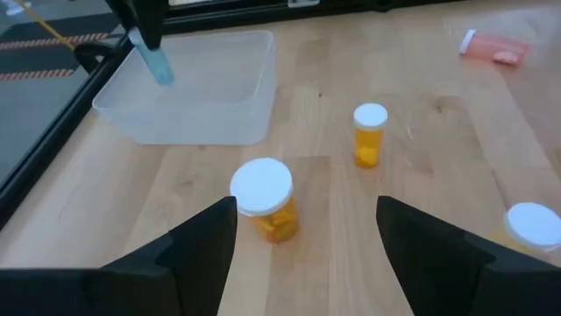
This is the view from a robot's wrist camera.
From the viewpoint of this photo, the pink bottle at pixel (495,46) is 315mm away.
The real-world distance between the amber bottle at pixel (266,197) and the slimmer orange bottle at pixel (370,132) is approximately 102mm.
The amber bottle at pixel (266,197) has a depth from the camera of 192mm.
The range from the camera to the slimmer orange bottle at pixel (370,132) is 230mm.
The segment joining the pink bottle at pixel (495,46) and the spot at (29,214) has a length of 550mm.
